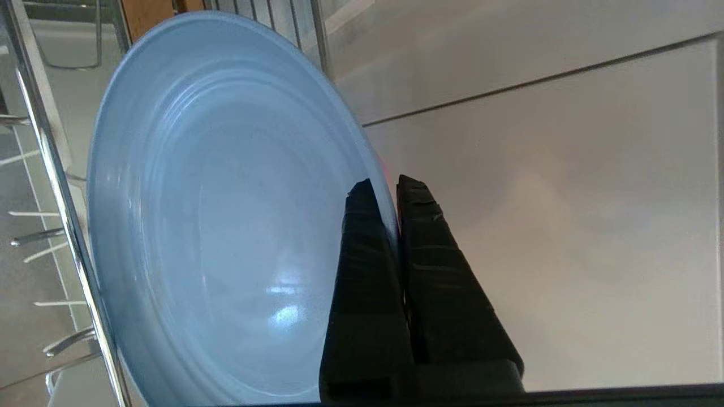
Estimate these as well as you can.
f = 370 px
Depth-wise, which is further back, the spot at pixel (589, 105) or the spot at pixel (145, 191)? Format: JSON

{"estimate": "spot at pixel (589, 105)"}

Depth-wise, which is further back, the spot at pixel (545, 233) or the blue plate @ (226, 226)? Format: JSON

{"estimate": "spot at pixel (545, 233)"}

Depth-wise, which is further back, the spot at pixel (141, 368) or the spot at pixel (580, 320)? Format: JSON

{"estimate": "spot at pixel (580, 320)"}

How far does the camera sit from the spot at pixel (201, 322) (inches)? Format: JSON

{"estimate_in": 7.9}

How far from the camera would you say the spot at pixel (669, 283) is (inches)? Format: JSON

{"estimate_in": 8.9}

Roughly how far is the spot at pixel (580, 320) from the blue plate @ (226, 226) in the actual scene (inches)? Format: JSON

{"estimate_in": 10.6}

